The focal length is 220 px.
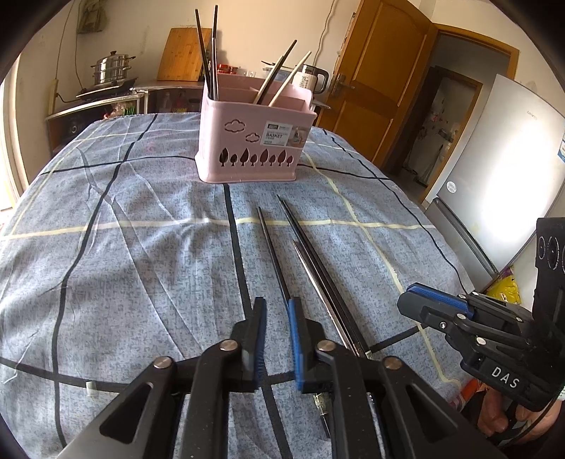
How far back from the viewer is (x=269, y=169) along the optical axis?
295 mm

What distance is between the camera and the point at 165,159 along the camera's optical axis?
10.86 inches

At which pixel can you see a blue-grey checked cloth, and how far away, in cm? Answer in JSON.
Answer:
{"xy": [141, 247], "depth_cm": 16.8}

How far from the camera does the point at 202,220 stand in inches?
8.31

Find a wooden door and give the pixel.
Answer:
(381, 71)

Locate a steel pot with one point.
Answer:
(111,69)

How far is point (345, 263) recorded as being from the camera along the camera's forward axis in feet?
0.730

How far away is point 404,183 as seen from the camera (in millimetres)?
2821

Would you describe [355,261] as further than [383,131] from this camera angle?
No

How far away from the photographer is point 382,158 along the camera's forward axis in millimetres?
1700

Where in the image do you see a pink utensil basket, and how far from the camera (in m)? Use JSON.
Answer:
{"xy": [251, 141], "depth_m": 0.250}

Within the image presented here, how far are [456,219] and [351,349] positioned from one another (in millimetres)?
935

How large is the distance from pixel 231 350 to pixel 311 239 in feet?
0.575

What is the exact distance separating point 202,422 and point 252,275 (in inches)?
5.61

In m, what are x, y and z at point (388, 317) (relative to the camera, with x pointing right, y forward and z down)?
(0.106, 0.185, 0.069)

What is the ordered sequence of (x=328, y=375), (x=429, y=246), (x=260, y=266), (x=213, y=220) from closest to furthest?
(x=328, y=375) < (x=260, y=266) < (x=213, y=220) < (x=429, y=246)

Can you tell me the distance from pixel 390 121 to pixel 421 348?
1.865 meters

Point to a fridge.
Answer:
(501, 159)

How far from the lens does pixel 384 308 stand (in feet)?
0.631

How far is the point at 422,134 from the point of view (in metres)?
2.548

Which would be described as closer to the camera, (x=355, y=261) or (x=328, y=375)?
(x=328, y=375)

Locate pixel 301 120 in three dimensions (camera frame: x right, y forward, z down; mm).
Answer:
(28, 250, -167)
